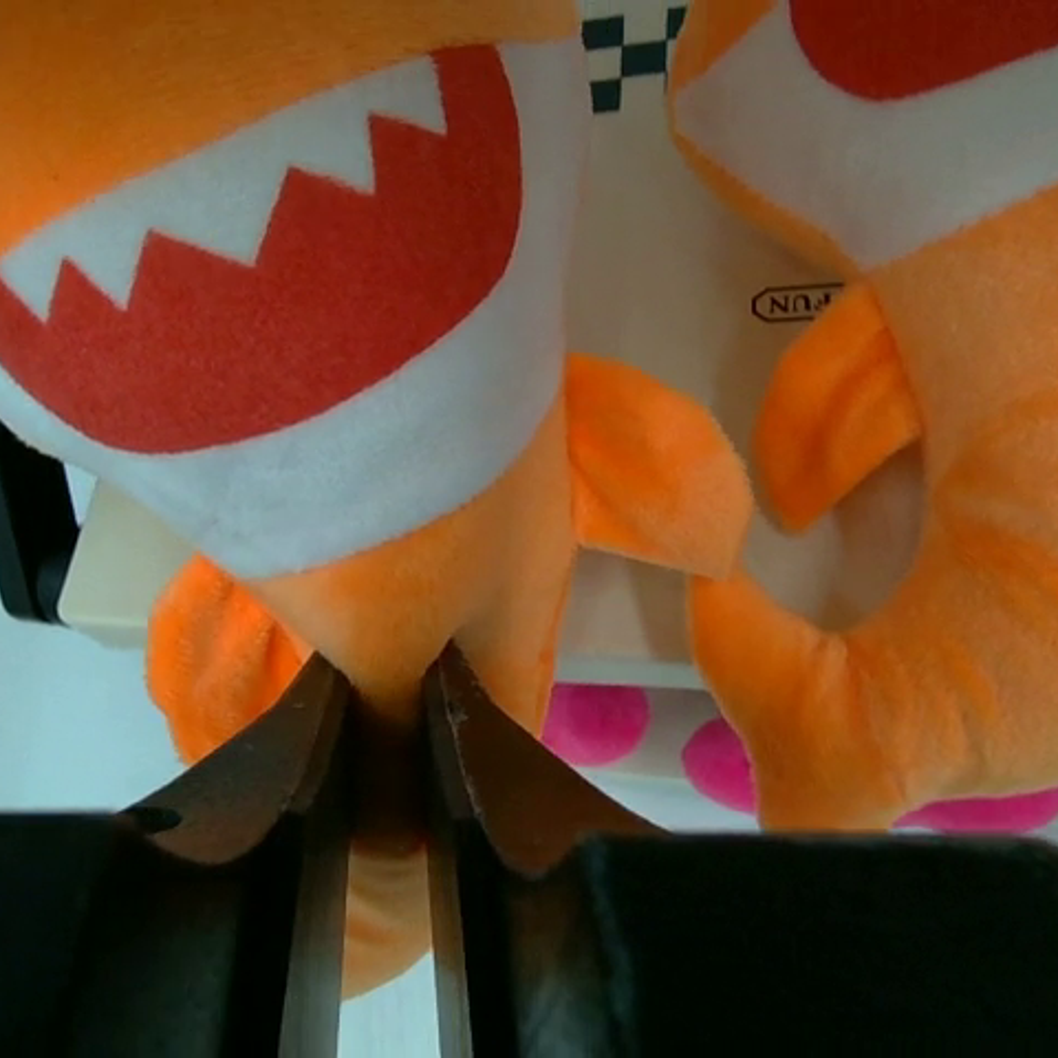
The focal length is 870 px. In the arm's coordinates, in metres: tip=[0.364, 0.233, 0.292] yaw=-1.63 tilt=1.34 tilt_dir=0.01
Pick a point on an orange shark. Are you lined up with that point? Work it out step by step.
Orange shark: at (239, 247)
Spot straight below the gripper: (390, 653)
Gap right in the picture ≈ 0.006 m, ignoring height (the point only appears left of the landing spot because of the viewpoint)
Gap up in the picture ≈ 0.021 m
Picture right, in the arm's axes = (cos(yaw), sin(yaw)) = (cos(-1.63), sin(-1.63)) = (-0.059, -0.998)
Picture up, in the arm's axes = (-sin(yaw), cos(yaw)) = (0.998, -0.059)
Move = gap right · picture right + gap up · picture up = 0.006 · (-0.059, -0.998) + 0.021 · (0.998, -0.059) = (0.021, -0.007) m
New position = tip + move = (0.364, 0.233) + (0.021, -0.007) = (0.385, 0.226) m
Distance to move = √(0.021² + (-0.007)²) = 0.022 m
Lined up (within 0.02 m)? 0.022 ≥ 0.02, so no
